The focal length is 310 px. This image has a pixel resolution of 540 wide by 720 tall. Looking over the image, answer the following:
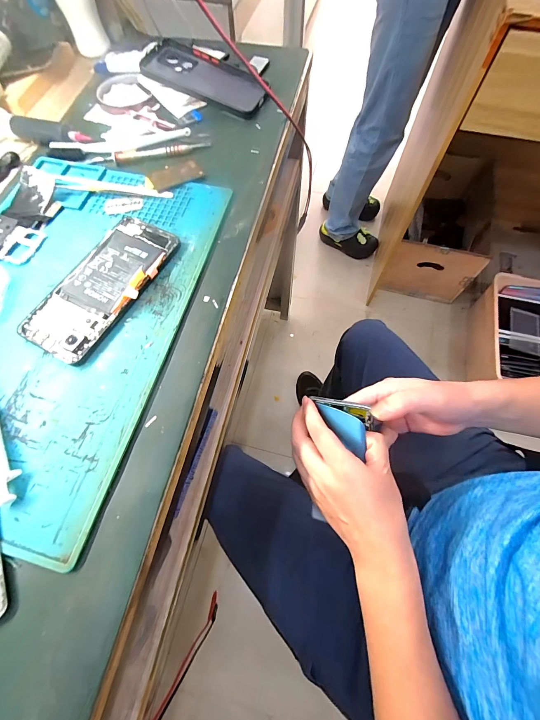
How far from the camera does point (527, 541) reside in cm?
25.8

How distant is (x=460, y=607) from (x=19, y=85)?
31.06 inches

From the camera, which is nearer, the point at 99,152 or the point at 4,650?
the point at 4,650

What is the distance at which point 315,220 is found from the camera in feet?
4.820

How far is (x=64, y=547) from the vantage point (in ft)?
0.692

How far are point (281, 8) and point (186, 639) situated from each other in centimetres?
279.4

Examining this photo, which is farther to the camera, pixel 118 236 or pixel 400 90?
pixel 400 90

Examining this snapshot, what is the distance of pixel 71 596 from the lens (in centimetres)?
20.1

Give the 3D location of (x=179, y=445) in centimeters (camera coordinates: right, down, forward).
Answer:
(-7.2, 6.8, 24.4)

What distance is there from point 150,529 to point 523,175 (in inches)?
62.19

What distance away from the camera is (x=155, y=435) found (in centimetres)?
24.2

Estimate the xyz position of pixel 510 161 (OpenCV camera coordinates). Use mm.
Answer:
(852, -706, 1085)

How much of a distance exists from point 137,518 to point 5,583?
89mm

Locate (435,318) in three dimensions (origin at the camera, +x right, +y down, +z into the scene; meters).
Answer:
(0.648, -0.162, 1.193)

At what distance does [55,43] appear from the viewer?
0.462 m

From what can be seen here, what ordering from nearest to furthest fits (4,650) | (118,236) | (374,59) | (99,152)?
(4,650)
(118,236)
(99,152)
(374,59)

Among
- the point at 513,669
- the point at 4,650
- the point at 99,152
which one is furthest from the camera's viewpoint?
the point at 99,152

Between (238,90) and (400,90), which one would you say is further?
(400,90)

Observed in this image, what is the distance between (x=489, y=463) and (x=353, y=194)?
37.66 inches

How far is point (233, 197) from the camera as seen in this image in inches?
13.63

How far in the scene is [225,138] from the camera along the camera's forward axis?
394mm

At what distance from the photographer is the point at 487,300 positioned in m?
1.082
